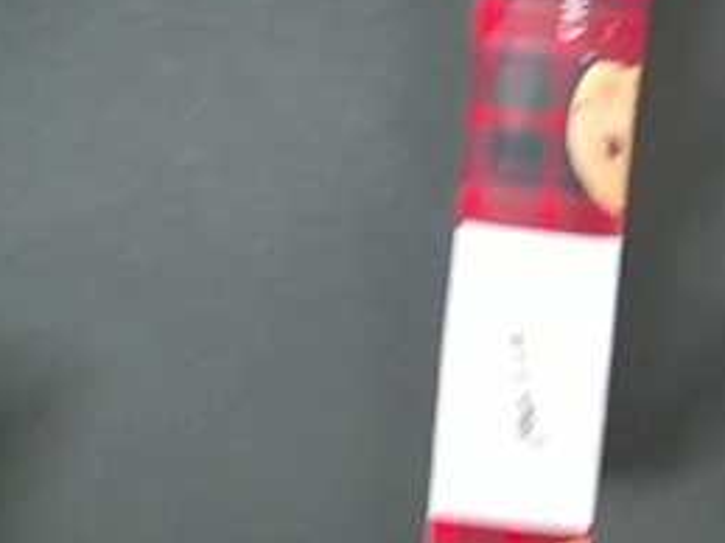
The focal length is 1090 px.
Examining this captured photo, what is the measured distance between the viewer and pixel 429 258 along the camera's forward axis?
341 mm

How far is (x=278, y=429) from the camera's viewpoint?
361mm

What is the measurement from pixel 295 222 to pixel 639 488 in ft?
0.454

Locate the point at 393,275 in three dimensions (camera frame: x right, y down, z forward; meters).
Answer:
(0.011, 0.001, 0.344)

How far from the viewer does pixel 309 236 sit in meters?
0.347

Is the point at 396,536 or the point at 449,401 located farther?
the point at 396,536

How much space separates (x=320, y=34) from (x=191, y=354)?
0.109 metres

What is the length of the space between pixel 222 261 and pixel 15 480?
103 mm

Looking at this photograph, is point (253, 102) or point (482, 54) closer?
point (482, 54)

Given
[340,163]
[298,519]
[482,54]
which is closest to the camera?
[482,54]

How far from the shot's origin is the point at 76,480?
37.7cm

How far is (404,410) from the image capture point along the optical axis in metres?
0.351

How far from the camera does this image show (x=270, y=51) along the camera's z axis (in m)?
0.340

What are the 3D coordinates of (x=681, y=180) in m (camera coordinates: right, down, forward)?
(0.097, -0.028, 0.321)

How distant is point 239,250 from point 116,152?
48 millimetres

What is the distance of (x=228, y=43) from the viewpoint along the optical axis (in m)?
0.342

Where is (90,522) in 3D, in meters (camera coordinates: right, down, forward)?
(-0.087, 0.083, 0.379)

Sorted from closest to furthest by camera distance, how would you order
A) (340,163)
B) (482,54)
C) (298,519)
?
(482,54) → (340,163) → (298,519)

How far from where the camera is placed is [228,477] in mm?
367

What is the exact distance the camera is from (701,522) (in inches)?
13.31

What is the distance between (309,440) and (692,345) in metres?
0.127

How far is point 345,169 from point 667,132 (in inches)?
3.91
